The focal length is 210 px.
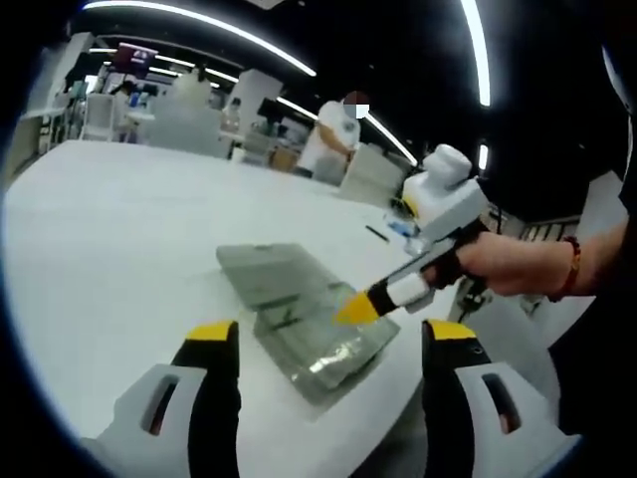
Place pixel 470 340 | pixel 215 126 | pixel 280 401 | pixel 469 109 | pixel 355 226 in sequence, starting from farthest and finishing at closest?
1. pixel 469 109
2. pixel 215 126
3. pixel 355 226
4. pixel 280 401
5. pixel 470 340

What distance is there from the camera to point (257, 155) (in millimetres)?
2923

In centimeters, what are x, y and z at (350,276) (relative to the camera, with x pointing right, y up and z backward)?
(5.1, -9.6, -45.3)

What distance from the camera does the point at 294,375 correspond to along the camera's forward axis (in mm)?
188

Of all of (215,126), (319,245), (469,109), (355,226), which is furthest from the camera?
(469,109)

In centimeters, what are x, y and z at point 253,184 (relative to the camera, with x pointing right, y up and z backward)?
(-28.8, 18.3, -77.5)

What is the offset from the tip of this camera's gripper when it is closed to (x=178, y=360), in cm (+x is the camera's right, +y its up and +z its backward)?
(-5.5, 0.1, 7.0)

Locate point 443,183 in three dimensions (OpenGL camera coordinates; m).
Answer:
(0.100, 0.042, -0.160)

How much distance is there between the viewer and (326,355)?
18.9 cm

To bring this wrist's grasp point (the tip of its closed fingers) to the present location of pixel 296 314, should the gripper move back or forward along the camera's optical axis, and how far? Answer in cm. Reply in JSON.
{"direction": "forward", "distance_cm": 11.1}

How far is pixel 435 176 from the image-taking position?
16.2cm

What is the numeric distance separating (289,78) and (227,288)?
5647mm

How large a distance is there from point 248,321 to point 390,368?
0.672 ft

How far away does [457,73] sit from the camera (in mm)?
1920

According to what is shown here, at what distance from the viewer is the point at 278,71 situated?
13.249ft

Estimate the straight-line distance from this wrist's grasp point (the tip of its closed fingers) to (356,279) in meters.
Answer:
0.34

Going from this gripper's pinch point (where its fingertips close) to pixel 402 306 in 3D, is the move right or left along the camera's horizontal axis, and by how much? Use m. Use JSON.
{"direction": "right", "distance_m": 0.065}

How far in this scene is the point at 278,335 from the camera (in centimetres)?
19.3

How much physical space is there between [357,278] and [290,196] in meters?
0.50

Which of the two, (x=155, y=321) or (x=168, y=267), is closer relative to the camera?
(x=155, y=321)

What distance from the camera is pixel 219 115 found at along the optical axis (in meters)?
1.02

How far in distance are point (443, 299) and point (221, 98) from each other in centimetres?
582.7

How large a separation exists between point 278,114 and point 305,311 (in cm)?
417.5

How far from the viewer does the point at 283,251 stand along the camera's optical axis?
1.189ft

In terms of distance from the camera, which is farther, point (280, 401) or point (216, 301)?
point (216, 301)

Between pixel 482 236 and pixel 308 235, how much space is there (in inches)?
17.65

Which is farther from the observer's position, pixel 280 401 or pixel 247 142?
pixel 247 142
